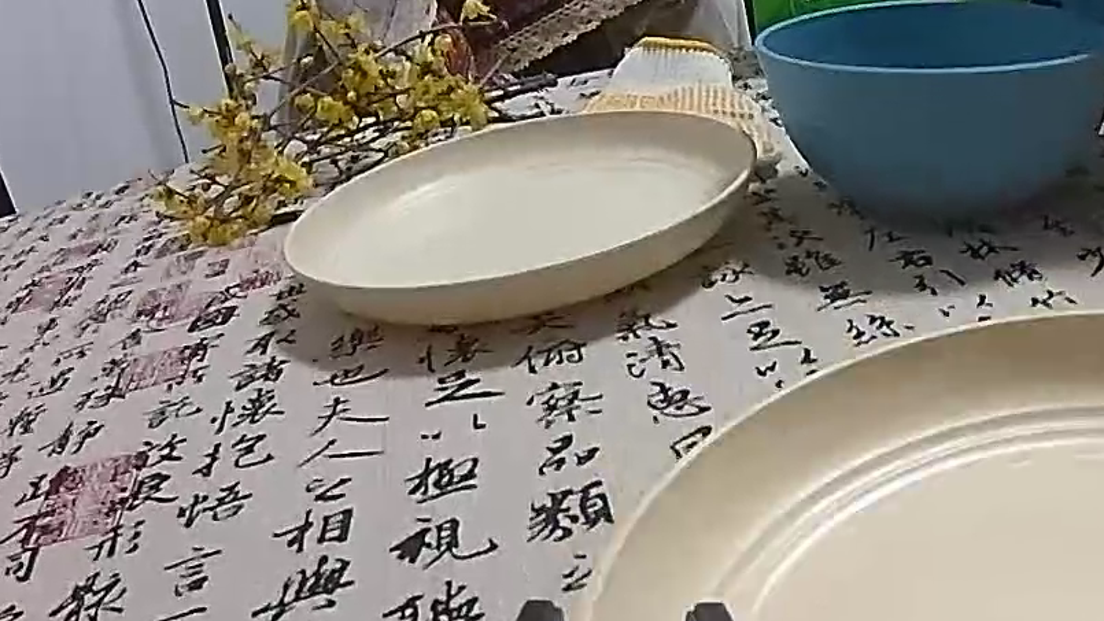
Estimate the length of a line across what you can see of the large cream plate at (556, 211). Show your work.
True size ≈ 20.1 cm
Edge pixels: (290, 265), (750, 173)
Size in the image = √((750 − 290)² + (265 − 173)²) = 469 px
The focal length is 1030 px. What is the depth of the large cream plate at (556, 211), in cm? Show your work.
Depth = focal length × true size ÷ size in the image = 1030 × 20.1 ÷ 469 = 44.1 cm
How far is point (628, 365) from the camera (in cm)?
33.6
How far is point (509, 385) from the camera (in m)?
0.335
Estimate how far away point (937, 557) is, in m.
0.211
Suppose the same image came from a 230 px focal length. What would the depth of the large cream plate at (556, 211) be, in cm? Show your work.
Depth = focal length × true size ÷ size in the image = 230 × 20.1 ÷ 469 = 9.9 cm
